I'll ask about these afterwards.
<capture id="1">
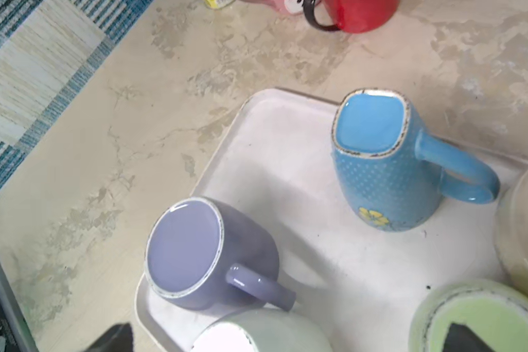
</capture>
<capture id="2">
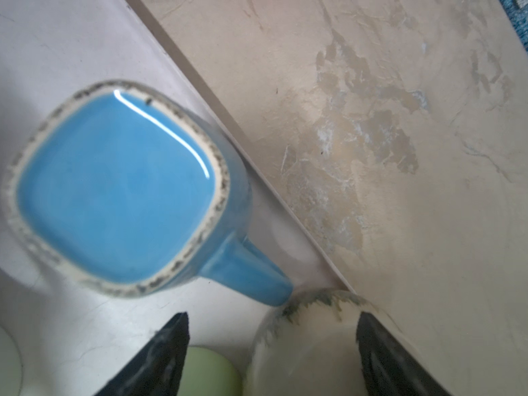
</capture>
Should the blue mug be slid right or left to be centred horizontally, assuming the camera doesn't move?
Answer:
Right.
